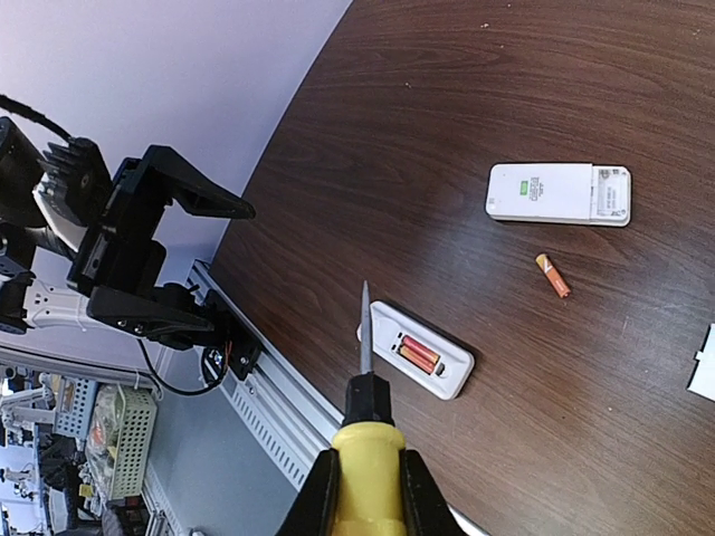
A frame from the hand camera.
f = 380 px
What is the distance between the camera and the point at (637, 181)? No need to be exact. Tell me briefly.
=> About 11 in from the camera.
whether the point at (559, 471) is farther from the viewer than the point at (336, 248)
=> No
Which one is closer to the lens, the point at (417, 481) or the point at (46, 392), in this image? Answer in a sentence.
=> It looks like the point at (417, 481) is nearer.
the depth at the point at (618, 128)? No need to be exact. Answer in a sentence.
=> Its depth is about 12 in.
